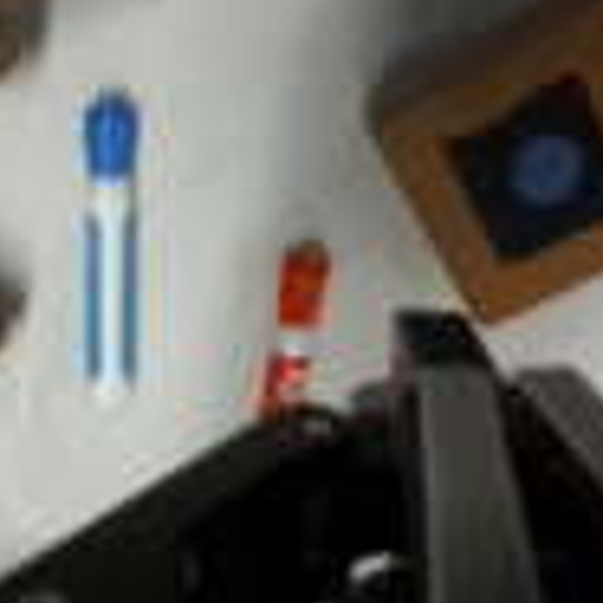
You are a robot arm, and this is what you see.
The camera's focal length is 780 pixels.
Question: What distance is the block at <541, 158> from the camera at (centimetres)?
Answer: approximately 25.5 centimetres

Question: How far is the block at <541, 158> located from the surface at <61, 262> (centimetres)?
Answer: approximately 18.6 centimetres

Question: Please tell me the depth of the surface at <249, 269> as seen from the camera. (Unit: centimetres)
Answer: approximately 31.0 centimetres

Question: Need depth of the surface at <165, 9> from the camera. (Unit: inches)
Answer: approximately 10.9 inches

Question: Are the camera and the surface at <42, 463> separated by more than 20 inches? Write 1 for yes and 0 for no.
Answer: 0

